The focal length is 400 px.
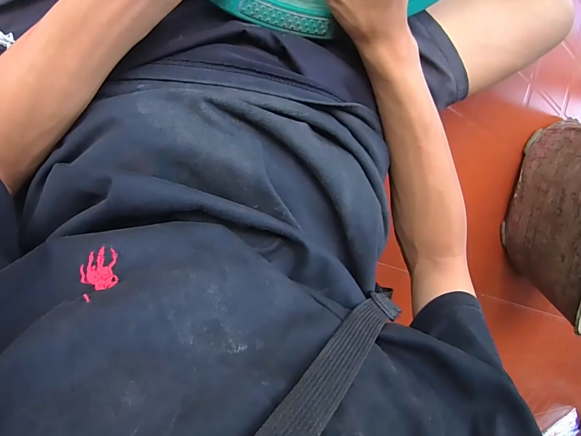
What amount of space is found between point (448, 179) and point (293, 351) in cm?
22.5

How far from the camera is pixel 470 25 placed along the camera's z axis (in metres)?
0.34

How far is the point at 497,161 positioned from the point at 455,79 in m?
0.27

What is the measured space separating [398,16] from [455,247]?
0.22 meters

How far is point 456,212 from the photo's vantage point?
0.35 m

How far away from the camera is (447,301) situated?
32.1 cm

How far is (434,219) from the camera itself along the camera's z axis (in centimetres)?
34.8

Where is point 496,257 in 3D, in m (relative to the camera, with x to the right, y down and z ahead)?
(0.380, 0.072, 0.651)

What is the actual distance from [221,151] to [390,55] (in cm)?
14.6

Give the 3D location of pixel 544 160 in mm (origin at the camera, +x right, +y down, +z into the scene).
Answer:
(415, -87, 538)

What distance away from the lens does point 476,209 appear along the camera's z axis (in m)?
0.60

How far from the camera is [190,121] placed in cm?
23.4

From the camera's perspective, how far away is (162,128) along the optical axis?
22.3 cm

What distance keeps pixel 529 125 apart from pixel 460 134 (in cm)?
16.4

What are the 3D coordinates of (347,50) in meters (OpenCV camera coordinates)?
(0.050, -0.134, 0.300)

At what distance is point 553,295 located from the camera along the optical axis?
53.2 centimetres

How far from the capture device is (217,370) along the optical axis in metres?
0.17

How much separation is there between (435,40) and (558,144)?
0.35m
